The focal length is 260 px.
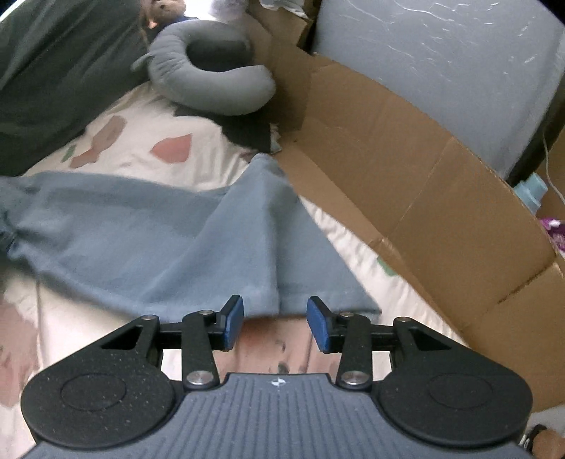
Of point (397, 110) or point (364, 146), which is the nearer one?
point (397, 110)

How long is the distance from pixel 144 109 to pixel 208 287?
38.8 centimetres

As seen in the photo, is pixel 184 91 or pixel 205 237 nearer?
pixel 205 237

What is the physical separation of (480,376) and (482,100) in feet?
1.274

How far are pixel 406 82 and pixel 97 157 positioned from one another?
557 mm

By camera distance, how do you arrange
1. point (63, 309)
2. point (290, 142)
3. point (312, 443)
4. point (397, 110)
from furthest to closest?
point (290, 142)
point (397, 110)
point (63, 309)
point (312, 443)

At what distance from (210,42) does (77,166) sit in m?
0.371

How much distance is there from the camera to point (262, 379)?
5.7 centimetres

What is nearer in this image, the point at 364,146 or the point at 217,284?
the point at 217,284

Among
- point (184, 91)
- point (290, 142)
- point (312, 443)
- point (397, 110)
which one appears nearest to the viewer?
point (312, 443)

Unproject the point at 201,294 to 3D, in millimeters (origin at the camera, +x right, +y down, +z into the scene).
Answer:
(-92, 60, 282)

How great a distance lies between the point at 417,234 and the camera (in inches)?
15.28

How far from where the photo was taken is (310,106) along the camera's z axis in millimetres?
465

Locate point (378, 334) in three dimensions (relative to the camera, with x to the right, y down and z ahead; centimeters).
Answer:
(3.2, 3.2, 8.2)

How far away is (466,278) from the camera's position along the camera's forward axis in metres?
0.334

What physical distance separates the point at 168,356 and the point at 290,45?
21.67 inches

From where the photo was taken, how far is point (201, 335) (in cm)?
7.7

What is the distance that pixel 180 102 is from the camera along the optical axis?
41.6 cm

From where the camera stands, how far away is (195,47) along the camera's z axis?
0.411m

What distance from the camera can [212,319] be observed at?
95 millimetres

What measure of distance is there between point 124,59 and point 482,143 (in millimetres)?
656

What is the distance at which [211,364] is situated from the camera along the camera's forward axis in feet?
0.203

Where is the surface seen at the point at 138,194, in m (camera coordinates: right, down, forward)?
(-0.206, -0.067, 0.330)
